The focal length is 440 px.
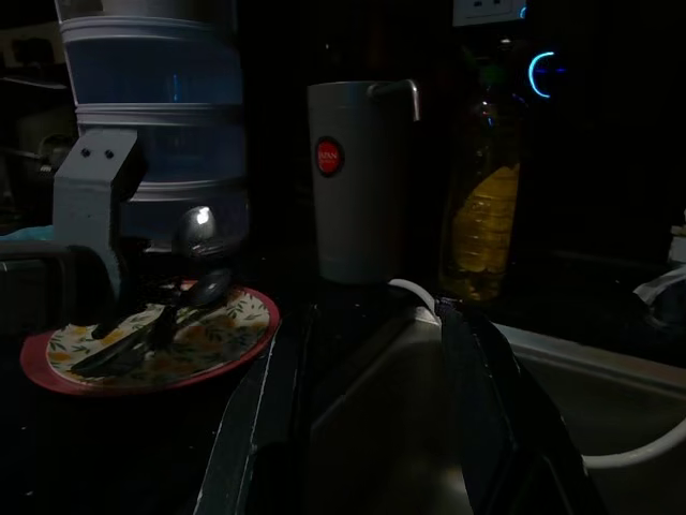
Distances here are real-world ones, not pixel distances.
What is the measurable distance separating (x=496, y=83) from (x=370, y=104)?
13.3 centimetres

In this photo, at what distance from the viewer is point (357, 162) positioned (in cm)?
48.6

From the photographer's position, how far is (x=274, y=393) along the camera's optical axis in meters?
0.074

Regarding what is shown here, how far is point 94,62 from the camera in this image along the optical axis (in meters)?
0.598

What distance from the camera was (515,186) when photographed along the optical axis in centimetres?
46.5

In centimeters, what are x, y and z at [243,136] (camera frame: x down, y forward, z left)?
(-16.5, 66.9, 15.1)

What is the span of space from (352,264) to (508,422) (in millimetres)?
455

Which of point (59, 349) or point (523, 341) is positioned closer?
point (59, 349)

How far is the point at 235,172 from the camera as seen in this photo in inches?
26.14

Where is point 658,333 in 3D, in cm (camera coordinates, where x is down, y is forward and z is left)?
(8.9, 42.5, -31.4)

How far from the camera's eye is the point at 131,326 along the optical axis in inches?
16.40

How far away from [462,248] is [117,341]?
14.88 inches

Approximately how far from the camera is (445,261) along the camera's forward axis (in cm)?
53.3

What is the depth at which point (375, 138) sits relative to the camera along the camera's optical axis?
18.83 inches

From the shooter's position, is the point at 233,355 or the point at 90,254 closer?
the point at 90,254

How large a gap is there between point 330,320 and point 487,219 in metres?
0.208
